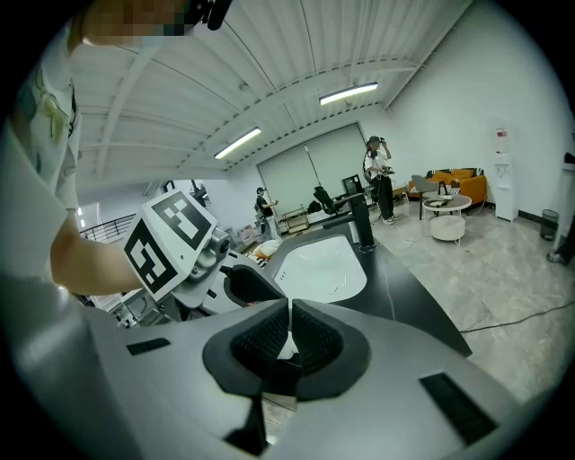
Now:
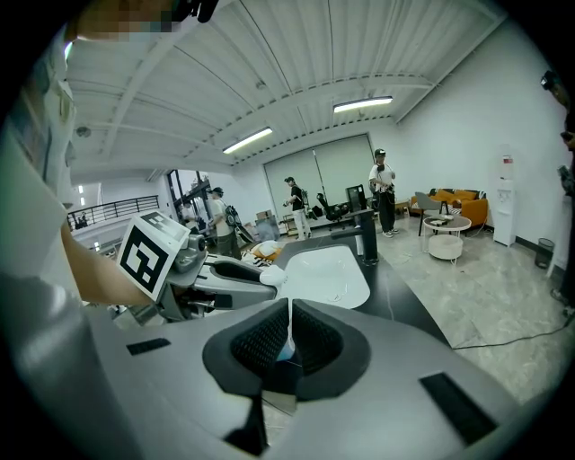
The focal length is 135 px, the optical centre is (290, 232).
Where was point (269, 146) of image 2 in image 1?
[260, 147]
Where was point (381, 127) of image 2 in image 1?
[370, 114]
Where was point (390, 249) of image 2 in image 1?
[391, 236]
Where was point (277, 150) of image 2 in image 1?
[269, 149]
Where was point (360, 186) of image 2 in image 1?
[356, 176]
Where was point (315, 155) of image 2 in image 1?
[308, 151]
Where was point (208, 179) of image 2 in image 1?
[204, 186]
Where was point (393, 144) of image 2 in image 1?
[385, 130]
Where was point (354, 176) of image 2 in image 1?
[348, 167]
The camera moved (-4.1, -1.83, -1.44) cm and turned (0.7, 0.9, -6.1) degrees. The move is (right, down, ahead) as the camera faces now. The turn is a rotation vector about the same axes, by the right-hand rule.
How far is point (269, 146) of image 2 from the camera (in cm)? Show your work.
Same point in image 1: (260, 147)
Lens distortion: too large to triangulate
Estimated depth ≈ 406.8 cm
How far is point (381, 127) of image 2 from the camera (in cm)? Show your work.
Same point in image 1: (370, 114)
Lens distortion: too large to triangulate
Estimated depth ≈ 317.3 cm
